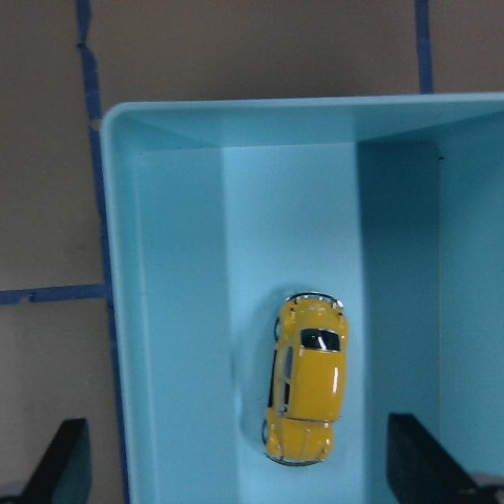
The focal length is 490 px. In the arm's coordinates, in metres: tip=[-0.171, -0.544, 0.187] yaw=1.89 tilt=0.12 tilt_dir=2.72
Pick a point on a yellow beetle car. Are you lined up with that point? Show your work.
Yellow beetle car: at (312, 322)
Spot straight below the gripper: (195, 327)
Offset right in the picture ≈ 0.077 m
Offset up in the picture ≈ 0.005 m
Picture right, in the arm's axes = (cos(yaw), sin(yaw)) = (cos(1.89), sin(1.89)) = (-0.314, 0.949)
Picture up, in the arm's axes = (-sin(yaw), cos(yaw)) = (-0.949, -0.314)
Move = offset right × picture right + offset up × picture up = 0.077 × (-0.314, 0.949) + 0.005 × (-0.949, -0.314) = (-0.029, 0.072) m
New position = tip + move = (-0.171, -0.544) + (-0.029, 0.072) = (-0.200, -0.472) m
Length of the move = √((-0.029)² + 0.072²) = 0.078 m
Lined up (within 0.02 m)? 0.078 ≥ 0.02, so no
